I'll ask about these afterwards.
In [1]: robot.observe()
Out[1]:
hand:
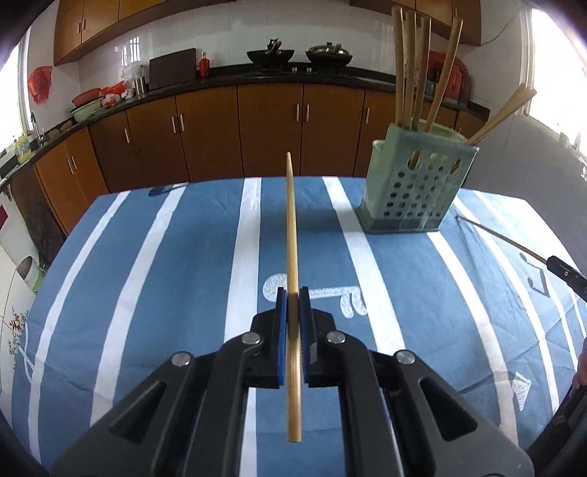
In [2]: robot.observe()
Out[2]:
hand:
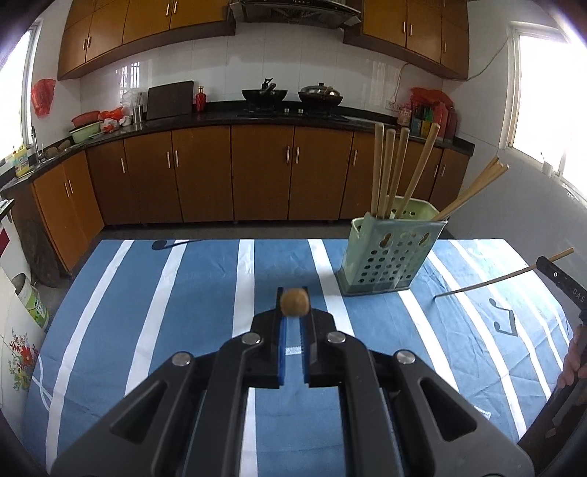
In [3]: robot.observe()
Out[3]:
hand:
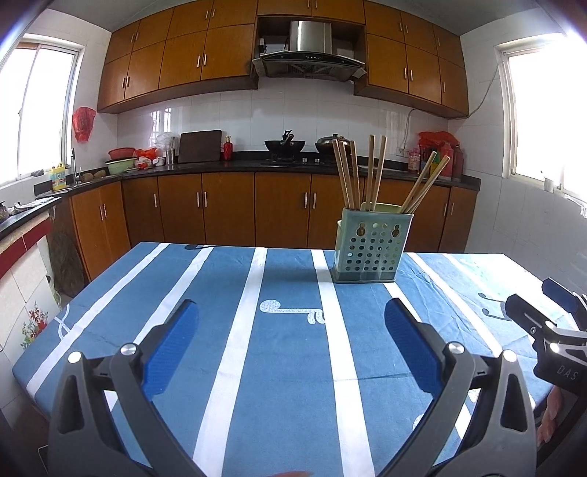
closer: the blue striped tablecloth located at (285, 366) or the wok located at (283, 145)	The blue striped tablecloth
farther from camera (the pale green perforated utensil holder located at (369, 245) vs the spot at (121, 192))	The spot at (121, 192)
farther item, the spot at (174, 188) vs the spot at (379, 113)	The spot at (379, 113)
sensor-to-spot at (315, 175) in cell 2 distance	143 cm
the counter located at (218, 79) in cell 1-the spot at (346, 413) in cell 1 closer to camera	The spot at (346, 413) in cell 1
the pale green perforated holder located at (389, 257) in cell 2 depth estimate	30 cm
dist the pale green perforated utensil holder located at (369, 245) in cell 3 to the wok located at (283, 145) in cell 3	134 cm
